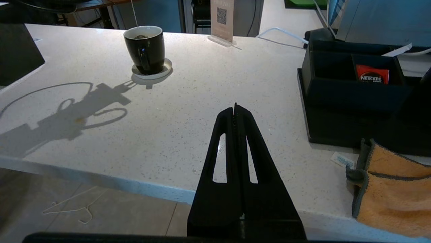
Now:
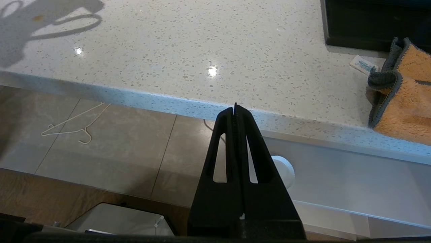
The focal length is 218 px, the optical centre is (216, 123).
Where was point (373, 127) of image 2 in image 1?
[355, 218]
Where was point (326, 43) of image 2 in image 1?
[309, 141]
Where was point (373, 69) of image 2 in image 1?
[347, 166]
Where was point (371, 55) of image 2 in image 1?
[347, 151]
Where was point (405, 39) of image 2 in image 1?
[371, 139]
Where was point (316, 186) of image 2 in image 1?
out of view
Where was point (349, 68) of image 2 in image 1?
[330, 163]
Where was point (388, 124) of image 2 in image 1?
[366, 216]
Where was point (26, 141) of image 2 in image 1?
[24, 220]
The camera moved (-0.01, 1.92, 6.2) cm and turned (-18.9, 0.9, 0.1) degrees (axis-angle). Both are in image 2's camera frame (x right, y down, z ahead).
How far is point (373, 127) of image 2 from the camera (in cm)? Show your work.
In image 1: (355, 218)
Lens distortion: small
Without the rotation = (355, 218) rotated by (18.9, -0.9, -0.1) degrees = (340, 140)
Shift in x = 340 - 373 = -33 px
Pixels from centre = 340 - 216 = 124 px
Depth = (focal length · move right - pixels from centre · move ahead) / shift = (218 · (-0.01) - 124 · 6.2) / (-33) = (-2.18 - 768.8) / (-33) = -770.98 / (-33) = 23.4 cm
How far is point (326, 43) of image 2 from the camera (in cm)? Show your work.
In image 1: (309, 141)
Lens distortion: small
Without the rotation = (309, 141) rotated by (18.9, -0.9, -0.1) degrees = (307, 68)
Shift in y = 68 - 43 = 25 px
Pixels from centre = 68 - 123 = -55 px
Depth = (focal length · move down - pixels from centre · move ahead) / shift = (218 · 1.92 - (-55) · 6.2) / 25 = (418.56 - (-341)) / 25 = 759.56 / 25 = 30.4 cm
